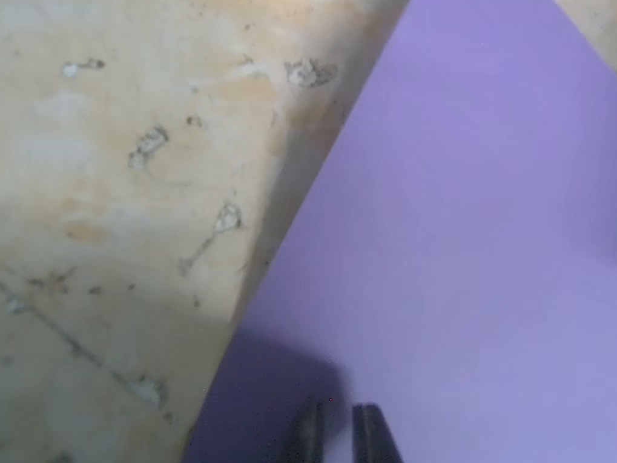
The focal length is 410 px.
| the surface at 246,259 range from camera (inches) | 3.8 |
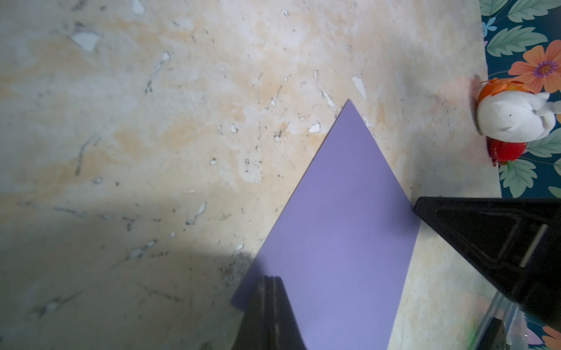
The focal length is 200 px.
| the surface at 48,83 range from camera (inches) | 2.5 |
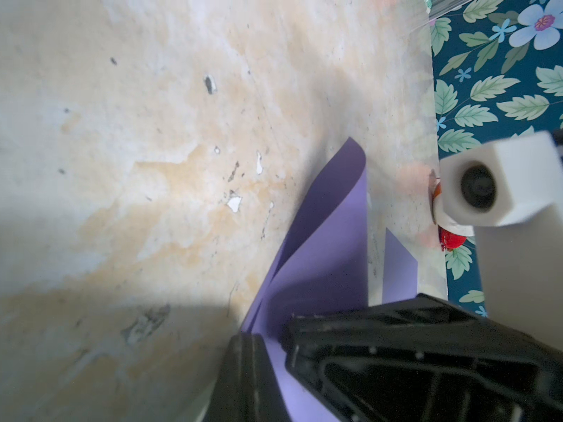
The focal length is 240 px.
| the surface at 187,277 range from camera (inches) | 3.2 |
